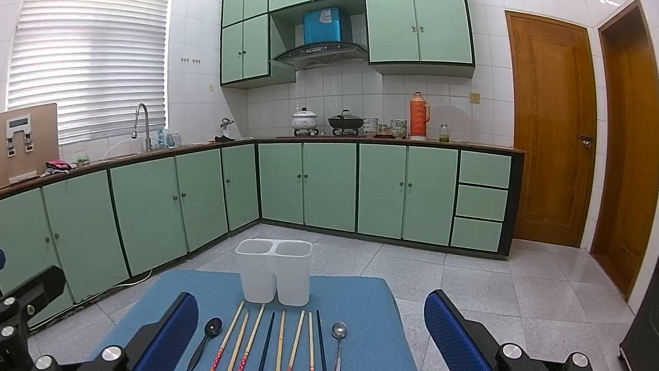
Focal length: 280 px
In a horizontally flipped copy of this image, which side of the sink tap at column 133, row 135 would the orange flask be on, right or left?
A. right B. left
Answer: B
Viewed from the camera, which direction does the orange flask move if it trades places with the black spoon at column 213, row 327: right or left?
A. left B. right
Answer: A
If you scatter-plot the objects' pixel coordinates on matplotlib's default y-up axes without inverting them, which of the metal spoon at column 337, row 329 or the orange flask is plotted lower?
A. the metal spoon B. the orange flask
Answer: B
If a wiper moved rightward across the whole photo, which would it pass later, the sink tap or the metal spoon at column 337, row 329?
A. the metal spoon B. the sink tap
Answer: A
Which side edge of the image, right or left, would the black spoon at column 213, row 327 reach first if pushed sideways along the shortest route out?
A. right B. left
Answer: B
